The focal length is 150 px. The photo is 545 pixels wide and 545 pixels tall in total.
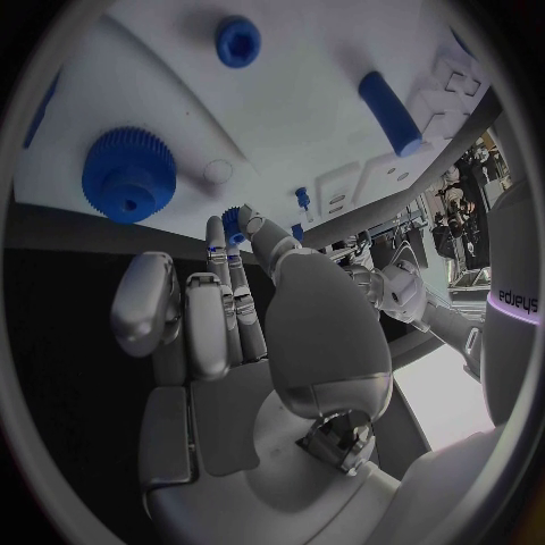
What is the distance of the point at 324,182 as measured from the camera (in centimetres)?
14.8

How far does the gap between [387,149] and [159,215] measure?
0.238 metres

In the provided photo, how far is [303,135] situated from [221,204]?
9.0 centimetres

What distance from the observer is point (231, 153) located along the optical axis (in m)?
0.091

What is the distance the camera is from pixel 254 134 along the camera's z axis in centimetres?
8.1

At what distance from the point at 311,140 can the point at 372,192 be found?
181mm

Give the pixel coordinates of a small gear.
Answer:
(236, 219)

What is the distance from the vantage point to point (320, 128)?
87mm

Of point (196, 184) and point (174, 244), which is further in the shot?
point (174, 244)

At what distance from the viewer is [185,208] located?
4.87 inches

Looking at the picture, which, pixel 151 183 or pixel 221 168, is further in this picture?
pixel 221 168

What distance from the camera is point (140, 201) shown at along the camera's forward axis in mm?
65

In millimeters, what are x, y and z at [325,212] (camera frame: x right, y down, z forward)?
(92, -76, 228)

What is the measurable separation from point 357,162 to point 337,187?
0.113 feet

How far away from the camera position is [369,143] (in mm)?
107

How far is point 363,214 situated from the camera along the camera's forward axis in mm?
350

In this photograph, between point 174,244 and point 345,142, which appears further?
point 174,244

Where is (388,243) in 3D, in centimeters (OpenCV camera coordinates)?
(119.7, -22.9, 123.1)
